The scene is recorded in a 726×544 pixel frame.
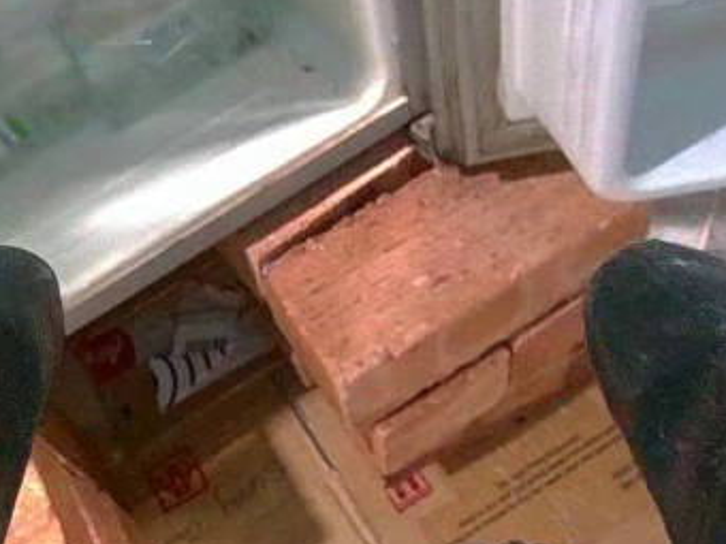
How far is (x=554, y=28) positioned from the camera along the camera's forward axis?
13.41 inches

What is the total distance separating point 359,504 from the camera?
0.617 meters

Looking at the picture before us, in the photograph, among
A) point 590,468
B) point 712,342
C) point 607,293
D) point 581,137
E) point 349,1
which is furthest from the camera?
point 590,468

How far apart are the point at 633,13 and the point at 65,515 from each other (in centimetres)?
35.6

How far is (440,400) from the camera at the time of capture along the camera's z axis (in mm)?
516

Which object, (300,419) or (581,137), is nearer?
(581,137)

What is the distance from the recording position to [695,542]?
3.27 inches

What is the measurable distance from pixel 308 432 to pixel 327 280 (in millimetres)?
208

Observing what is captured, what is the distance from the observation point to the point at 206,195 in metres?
0.460

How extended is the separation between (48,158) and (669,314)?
45.8 cm

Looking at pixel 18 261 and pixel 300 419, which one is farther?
pixel 300 419

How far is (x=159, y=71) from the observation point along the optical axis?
0.495 m

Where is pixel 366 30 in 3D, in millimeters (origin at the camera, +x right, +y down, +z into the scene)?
(1, -124, 449)

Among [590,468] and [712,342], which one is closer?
[712,342]

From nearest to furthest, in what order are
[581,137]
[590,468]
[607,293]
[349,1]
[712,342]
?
[712,342]
[607,293]
[581,137]
[349,1]
[590,468]

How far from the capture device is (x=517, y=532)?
589mm

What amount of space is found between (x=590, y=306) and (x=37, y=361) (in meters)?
0.061

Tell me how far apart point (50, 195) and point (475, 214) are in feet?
0.769

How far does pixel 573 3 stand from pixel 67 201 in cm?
28.8

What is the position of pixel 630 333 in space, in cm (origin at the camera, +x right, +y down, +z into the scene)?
(2.6, 0.6, 9.1)

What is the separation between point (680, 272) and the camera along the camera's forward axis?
8.8cm

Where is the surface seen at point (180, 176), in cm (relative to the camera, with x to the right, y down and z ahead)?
(-10.0, -5.2, 46.9)

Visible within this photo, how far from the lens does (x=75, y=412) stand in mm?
681
